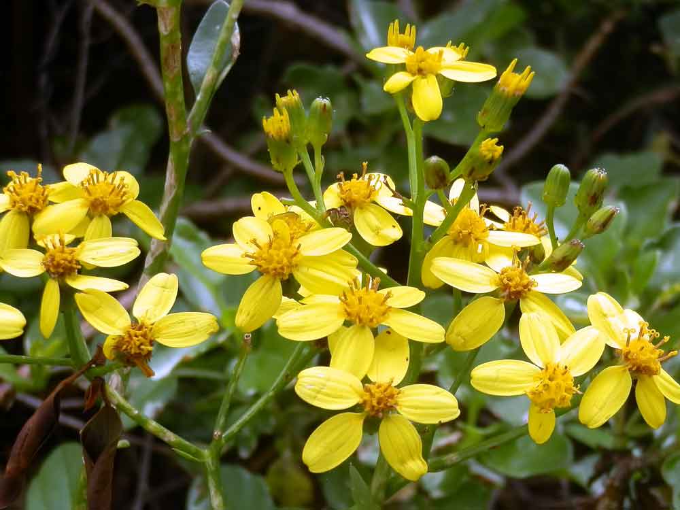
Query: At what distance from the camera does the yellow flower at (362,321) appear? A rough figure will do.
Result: 18 centimetres
